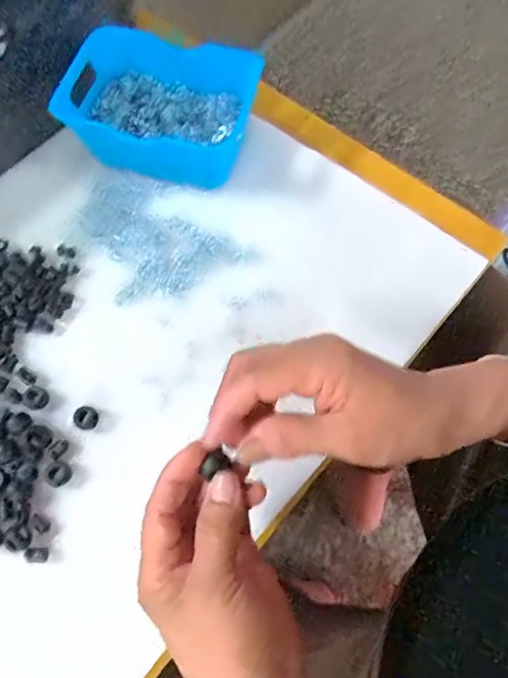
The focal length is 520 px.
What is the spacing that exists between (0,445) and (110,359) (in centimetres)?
9.6

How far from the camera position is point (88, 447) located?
14.78 inches

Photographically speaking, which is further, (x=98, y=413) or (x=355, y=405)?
(x=98, y=413)

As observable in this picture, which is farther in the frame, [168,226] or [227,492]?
[168,226]

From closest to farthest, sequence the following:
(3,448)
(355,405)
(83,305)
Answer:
1. (355,405)
2. (3,448)
3. (83,305)

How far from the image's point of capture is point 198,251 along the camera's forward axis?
426mm

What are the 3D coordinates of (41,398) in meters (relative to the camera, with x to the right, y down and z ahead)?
(-0.156, 0.043, 0.385)

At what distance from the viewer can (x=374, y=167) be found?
0.481 meters

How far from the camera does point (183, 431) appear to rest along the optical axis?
0.379m

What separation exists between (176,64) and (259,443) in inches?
13.27

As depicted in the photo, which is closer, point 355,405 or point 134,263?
point 355,405

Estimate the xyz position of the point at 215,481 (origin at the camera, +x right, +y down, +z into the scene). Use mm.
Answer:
(-20, 74, 272)

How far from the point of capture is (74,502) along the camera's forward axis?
364 mm

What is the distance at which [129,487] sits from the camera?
1.220ft

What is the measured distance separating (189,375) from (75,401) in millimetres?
85

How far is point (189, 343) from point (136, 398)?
57 mm

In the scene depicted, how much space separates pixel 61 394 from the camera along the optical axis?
0.387 meters

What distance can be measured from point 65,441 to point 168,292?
13.5 centimetres

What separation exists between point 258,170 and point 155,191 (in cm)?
9.1

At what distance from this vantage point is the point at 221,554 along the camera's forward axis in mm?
251

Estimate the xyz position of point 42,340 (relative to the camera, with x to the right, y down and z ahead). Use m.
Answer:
(-0.162, 0.001, 0.402)

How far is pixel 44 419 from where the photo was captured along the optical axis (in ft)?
1.245

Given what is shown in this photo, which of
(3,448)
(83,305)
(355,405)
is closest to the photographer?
(355,405)
